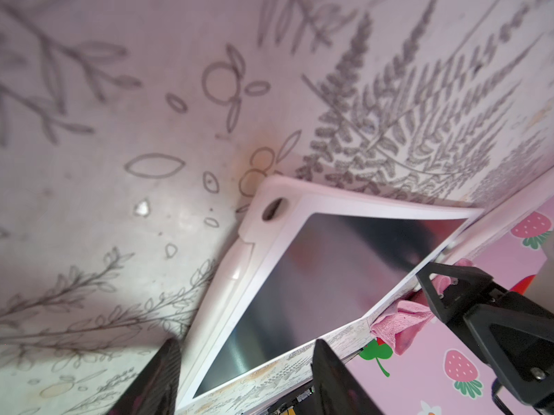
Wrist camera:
[request] How far is the surface at (x=142, y=171) from me, looking through this camera? Answer in centimeters. Use a full sentence.
[reply] Seen from the camera, the surface at (x=142, y=171) lies at a depth of 4.3 cm.
[request] What's the range from the camera to the surface at (x=133, y=63)? Answer in centimeters. Use a full sentence.
[reply] Relative to the camera, the surface at (x=133, y=63) sits at a depth of 3.3 cm.
[request] Of the surface at (x=63, y=125) and the surface at (x=331, y=227), which one is farther from the camera? Use a full sentence.
[reply] For the surface at (x=331, y=227) versus the surface at (x=63, y=125), the deeper object is the surface at (x=331, y=227).
